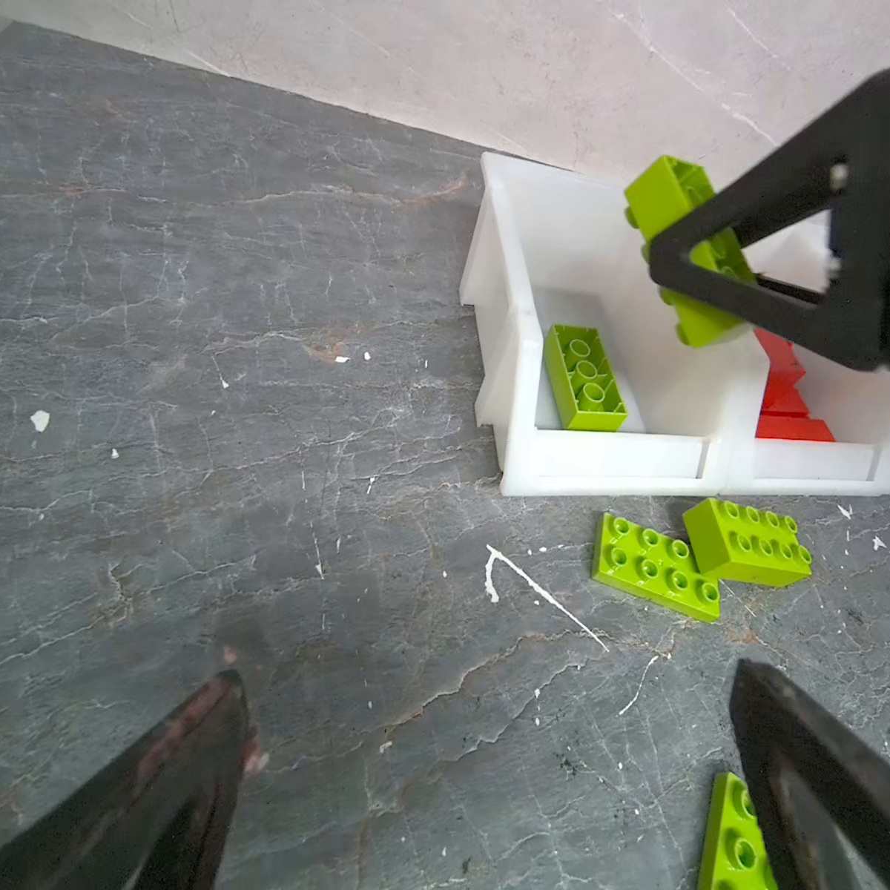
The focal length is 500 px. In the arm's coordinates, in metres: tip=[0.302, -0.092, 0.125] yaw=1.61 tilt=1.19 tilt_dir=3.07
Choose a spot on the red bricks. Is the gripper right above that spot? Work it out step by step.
Red bricks: at (787, 401)
Spot straight below the gripper: (409, 790)
Gap right in the picture ≈ 0.210 m
Gap up in the picture ≈ 0.188 m
Picture right, in the arm's axes = (cos(yaw), sin(yaw)) = (cos(1.61), sin(1.61)) = (-0.039, 0.999)
Picture up, in the arm's axes = (-sin(yaw), cos(yaw)) = (-0.999, -0.039)
Move = gap right × picture right + gap up × picture up = 0.210 × (-0.039, 0.999) + 0.188 × (-0.999, -0.039) = (-0.196, 0.202) m
New position = tip + move = (0.302, -0.092) + (-0.196, 0.202) = (0.106, 0.110) m
Length of the move = √((-0.196)² + 0.202²) = 0.281 m
Lined up (within 0.02 m)? 0.281 ≥ 0.02, so no
